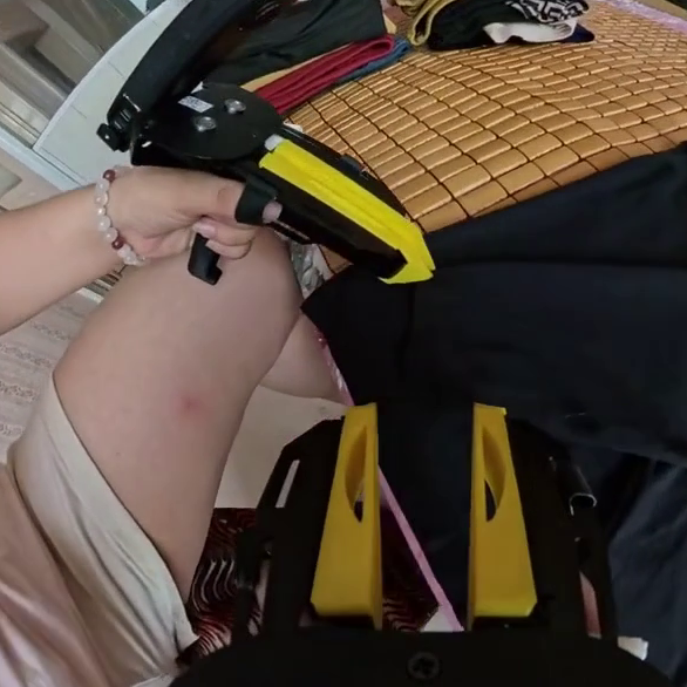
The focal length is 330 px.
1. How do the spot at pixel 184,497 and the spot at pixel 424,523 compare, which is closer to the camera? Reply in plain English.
The spot at pixel 424,523, I think.
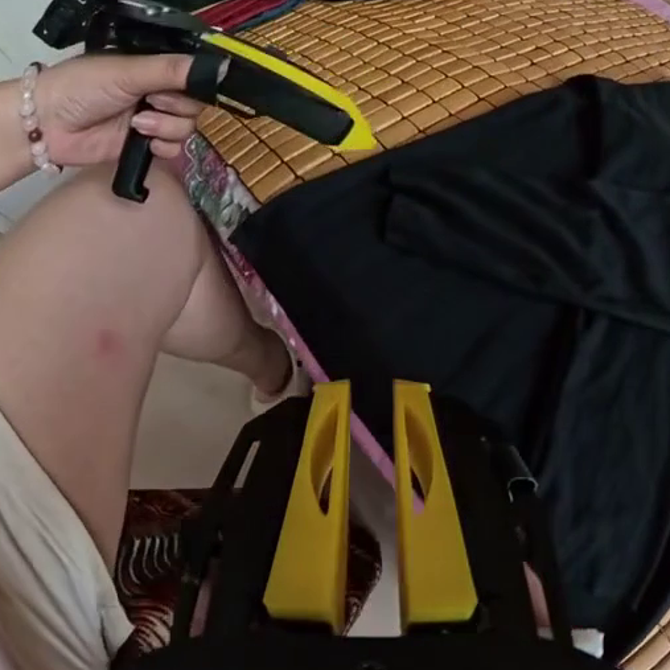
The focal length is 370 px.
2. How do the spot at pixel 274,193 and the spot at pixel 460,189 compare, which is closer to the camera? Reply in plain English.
The spot at pixel 460,189, I think.
